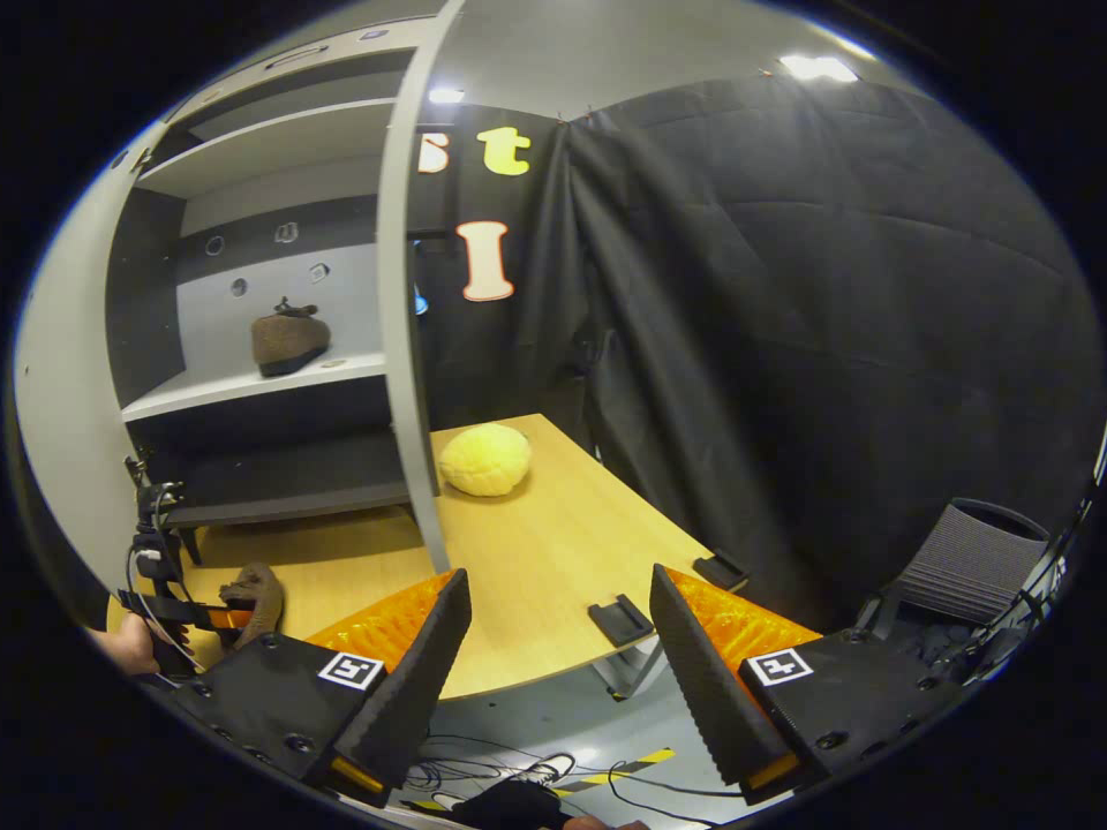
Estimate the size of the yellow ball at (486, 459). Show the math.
Real size ≈ 16.9 cm
Edges: (446, 446), (526, 473)
Size in the image = √((526 − 446)² + (473 − 446)²) = 84 px
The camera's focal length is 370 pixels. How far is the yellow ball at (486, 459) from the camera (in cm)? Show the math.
Depth = focal length × real size / size in the image = 370 × 16.9 / 84 = 74.4 cm
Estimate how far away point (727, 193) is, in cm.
66.9
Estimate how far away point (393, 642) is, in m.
0.082
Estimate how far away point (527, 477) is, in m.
0.766
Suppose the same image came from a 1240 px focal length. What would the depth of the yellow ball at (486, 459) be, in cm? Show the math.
Depth = focal length × real size / size in the image = 1240 × 16.9 / 84 = 249.5 cm
